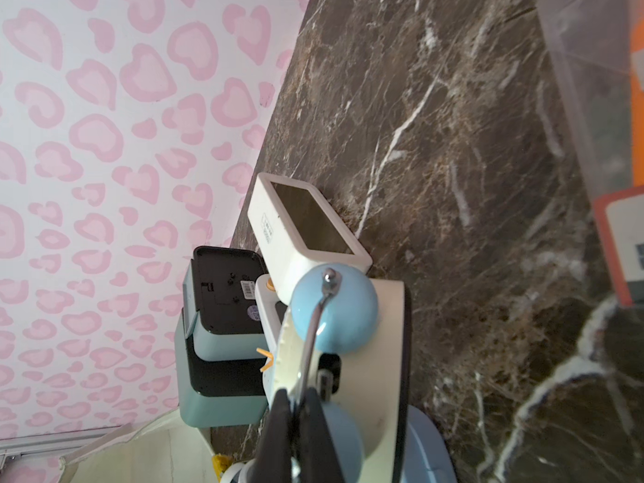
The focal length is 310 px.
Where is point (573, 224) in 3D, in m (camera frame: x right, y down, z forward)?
(0.114, -0.008, 0.155)

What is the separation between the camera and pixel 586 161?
0.15 meters

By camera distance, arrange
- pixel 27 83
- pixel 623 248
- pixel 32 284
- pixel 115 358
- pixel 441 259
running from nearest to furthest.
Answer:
pixel 623 248
pixel 441 259
pixel 27 83
pixel 32 284
pixel 115 358

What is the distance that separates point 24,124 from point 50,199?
0.12m

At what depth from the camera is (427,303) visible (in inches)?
8.48

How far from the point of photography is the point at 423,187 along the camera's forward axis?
0.23 m

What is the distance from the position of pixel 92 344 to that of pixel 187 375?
515mm

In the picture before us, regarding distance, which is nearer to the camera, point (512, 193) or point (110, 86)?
point (512, 193)

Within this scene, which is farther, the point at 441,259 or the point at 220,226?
the point at 220,226

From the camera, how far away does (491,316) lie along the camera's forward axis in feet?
0.59

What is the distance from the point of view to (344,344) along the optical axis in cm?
9.9

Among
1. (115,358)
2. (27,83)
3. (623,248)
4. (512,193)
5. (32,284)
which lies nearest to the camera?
(623,248)

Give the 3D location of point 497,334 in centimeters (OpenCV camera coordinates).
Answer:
(9.2, 4.6, 17.8)

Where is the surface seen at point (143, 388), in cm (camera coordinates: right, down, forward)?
(-47.8, 36.3, 80.0)

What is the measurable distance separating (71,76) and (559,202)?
554 millimetres

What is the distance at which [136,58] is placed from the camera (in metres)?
0.41

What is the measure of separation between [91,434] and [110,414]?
78mm

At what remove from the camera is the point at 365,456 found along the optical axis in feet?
0.32

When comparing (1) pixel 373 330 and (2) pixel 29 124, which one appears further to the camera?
(2) pixel 29 124

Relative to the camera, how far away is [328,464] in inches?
2.67

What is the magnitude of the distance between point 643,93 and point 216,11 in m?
0.47

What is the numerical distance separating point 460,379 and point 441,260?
0.07 meters

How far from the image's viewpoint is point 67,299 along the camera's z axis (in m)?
0.58
